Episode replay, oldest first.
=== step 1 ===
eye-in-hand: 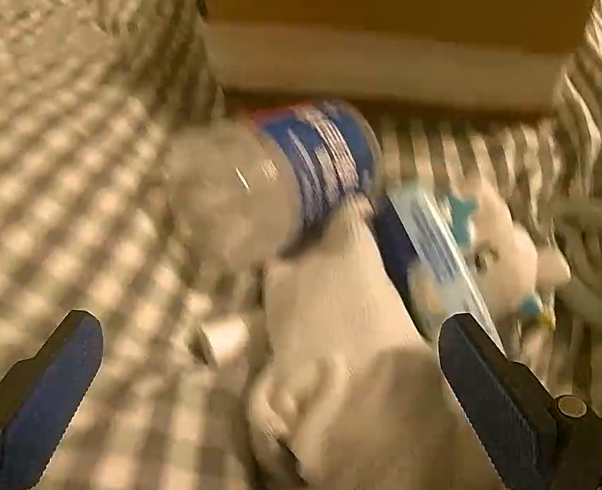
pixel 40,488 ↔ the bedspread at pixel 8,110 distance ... 172 millimeters
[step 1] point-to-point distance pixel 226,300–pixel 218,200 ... 43 millimeters
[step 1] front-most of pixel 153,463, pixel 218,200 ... Pixel 153,463
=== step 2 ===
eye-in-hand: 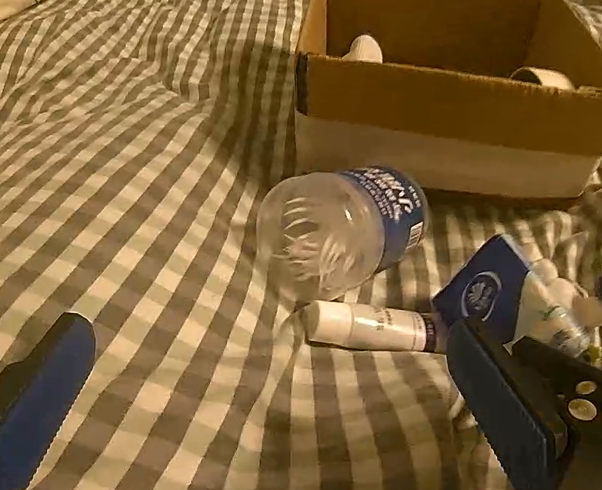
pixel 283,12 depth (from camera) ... 417 millimeters
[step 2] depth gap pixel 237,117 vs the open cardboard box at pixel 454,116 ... 89 millimeters
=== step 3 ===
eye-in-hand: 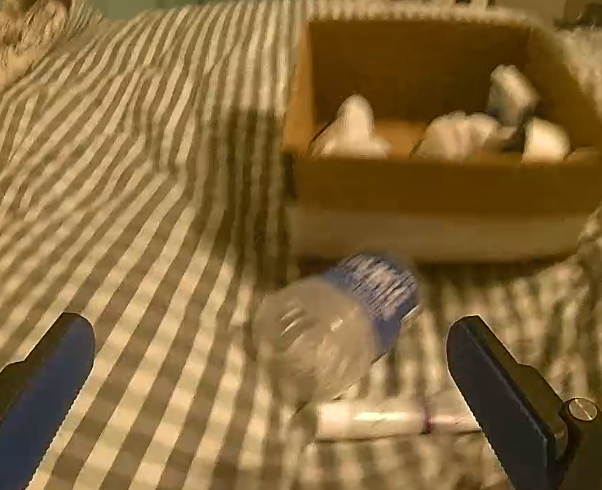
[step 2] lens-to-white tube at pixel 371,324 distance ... 202 millimeters
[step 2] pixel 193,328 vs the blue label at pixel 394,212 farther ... The blue label at pixel 394,212
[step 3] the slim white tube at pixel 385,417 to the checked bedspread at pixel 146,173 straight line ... 268 millimeters
